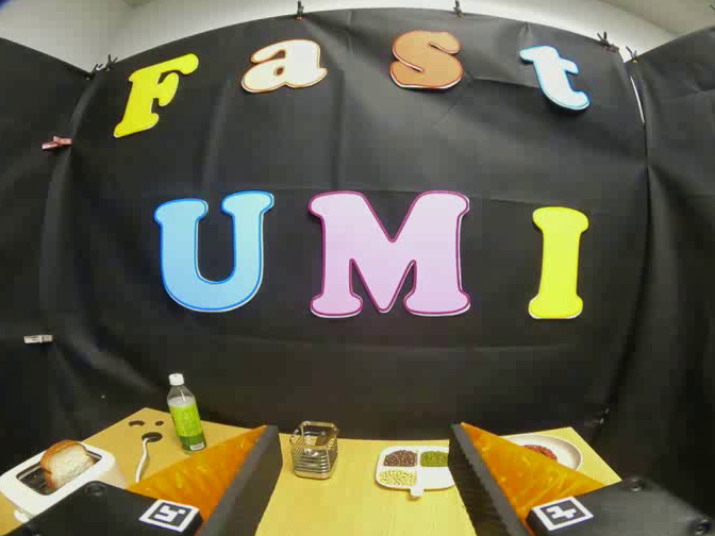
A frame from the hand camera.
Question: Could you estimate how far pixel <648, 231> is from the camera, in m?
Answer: 0.753 m

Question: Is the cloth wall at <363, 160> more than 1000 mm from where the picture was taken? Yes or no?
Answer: no

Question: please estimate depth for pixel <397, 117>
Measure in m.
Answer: 0.790 m

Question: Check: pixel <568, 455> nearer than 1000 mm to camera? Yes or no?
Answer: yes

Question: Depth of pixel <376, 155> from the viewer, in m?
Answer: 0.789 m

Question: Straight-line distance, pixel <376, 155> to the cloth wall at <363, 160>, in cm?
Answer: 3.2 cm

